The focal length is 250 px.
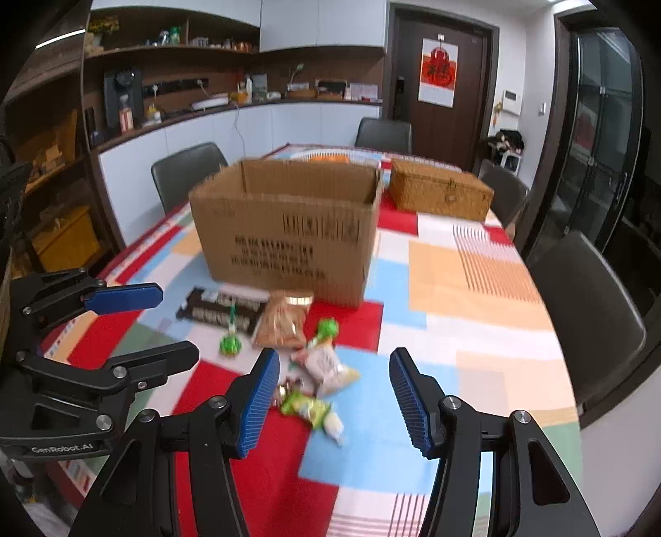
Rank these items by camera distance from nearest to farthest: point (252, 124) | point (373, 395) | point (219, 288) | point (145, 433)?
point (145, 433) < point (373, 395) < point (219, 288) < point (252, 124)

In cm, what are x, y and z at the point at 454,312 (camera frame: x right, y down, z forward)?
(17.0, 4.0, 33.3)

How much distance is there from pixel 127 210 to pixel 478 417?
1.236 meters

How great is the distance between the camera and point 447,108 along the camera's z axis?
5.701 ft

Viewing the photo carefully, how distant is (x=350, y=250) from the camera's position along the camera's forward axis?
0.878 ft

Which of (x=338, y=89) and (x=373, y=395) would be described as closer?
(x=373, y=395)

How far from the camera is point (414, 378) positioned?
0.095 metres

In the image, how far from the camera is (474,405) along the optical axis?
0.750 ft

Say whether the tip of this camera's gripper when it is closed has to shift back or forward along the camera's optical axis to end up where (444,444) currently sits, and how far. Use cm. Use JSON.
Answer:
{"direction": "back", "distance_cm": 6.5}

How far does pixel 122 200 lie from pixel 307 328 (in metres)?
1.043

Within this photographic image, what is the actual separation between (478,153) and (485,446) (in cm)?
245.9

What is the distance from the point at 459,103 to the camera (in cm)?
166.9

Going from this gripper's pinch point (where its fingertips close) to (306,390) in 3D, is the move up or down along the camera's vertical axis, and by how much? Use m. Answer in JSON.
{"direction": "down", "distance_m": 0.073}

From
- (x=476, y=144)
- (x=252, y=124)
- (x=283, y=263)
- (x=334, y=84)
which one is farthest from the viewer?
(x=476, y=144)

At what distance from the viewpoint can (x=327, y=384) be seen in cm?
23.1

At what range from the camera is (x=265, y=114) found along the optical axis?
1.625 metres

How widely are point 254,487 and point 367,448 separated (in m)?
0.111

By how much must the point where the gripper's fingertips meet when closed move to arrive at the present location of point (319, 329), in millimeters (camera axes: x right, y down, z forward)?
(-18, 14, 157)

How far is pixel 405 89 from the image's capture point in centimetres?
172.2

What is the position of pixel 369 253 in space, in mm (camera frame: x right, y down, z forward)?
(38, -34, 273)

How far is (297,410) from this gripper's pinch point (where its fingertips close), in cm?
12.5

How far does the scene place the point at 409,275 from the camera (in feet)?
1.281

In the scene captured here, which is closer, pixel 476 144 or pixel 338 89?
pixel 338 89

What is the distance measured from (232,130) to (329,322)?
1614 millimetres

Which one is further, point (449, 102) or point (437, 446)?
point (449, 102)

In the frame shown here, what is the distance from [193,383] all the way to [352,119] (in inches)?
78.91

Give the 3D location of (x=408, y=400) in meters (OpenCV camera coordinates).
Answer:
(0.030, 0.046, 0.092)
